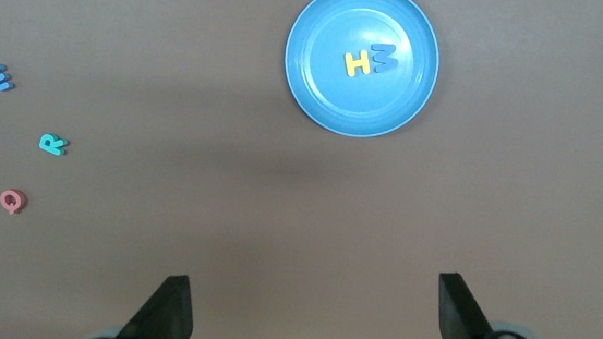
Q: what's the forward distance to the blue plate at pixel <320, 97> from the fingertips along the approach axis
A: 41.7 cm
